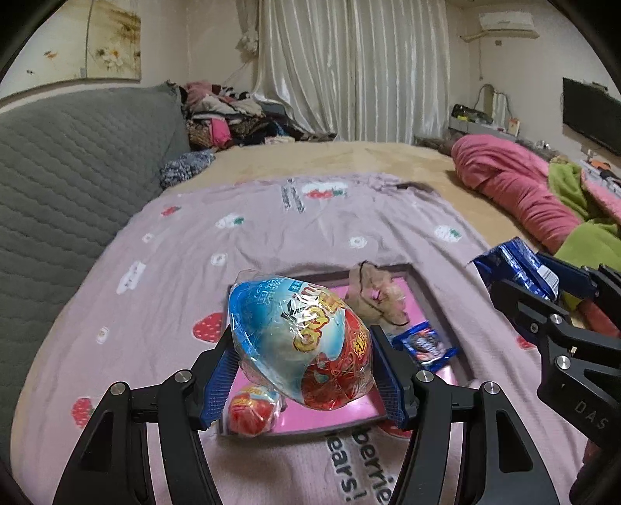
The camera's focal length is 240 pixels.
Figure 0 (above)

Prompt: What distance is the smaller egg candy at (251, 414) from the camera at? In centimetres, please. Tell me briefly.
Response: 19.5 cm or so.

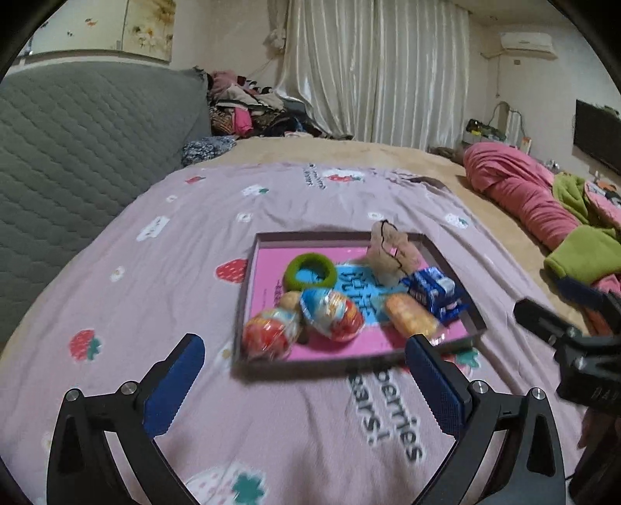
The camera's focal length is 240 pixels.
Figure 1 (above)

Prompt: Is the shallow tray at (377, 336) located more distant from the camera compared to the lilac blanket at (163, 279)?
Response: no

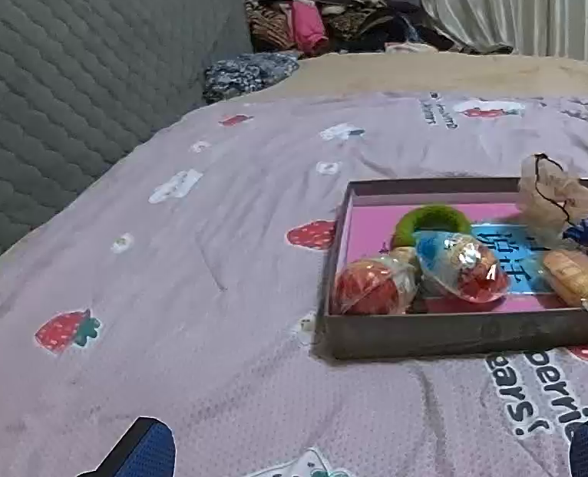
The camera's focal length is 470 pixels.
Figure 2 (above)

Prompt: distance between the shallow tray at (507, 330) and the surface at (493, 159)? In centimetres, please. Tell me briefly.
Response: Looks like 33.5 cm.

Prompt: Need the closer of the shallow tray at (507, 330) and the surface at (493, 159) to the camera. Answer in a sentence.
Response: The shallow tray at (507, 330) is in front.

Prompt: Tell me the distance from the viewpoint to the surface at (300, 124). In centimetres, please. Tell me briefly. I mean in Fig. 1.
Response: About 181.3 cm from the camera.

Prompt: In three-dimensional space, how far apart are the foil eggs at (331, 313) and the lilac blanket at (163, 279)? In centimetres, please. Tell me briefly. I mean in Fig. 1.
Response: Straight line: 25.8 cm.

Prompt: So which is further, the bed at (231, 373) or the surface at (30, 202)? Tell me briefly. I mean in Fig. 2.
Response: The surface at (30, 202), by depth.

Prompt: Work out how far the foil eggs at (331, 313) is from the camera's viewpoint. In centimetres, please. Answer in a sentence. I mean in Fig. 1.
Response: I'd say 24.1 cm.

